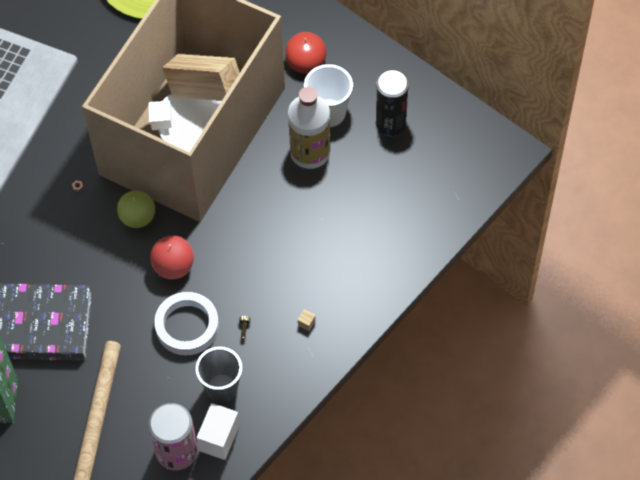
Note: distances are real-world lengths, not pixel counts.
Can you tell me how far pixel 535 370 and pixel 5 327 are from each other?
1.138m

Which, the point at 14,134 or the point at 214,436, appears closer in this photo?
the point at 214,436

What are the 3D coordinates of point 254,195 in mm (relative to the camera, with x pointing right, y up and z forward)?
(-111, 76, 3059)

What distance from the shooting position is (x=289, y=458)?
347.9cm

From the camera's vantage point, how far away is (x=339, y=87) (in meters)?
3.107

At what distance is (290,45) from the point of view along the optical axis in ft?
10.276

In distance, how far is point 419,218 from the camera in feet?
9.954

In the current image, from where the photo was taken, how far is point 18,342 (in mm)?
2906

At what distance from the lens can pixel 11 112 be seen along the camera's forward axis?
10.267 ft

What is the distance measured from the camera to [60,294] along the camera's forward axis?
294.5cm

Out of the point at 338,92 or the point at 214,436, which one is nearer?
the point at 214,436

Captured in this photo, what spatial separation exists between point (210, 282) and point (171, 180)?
0.181 metres

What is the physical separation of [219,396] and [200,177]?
0.362 metres

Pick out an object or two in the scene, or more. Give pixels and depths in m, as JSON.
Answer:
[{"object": "bottle", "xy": [309, 129], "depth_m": 2.970}]

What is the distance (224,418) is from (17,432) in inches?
13.29

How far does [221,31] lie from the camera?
3090 mm

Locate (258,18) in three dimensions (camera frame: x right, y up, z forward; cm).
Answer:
(-10.2, 36.8, 299.4)
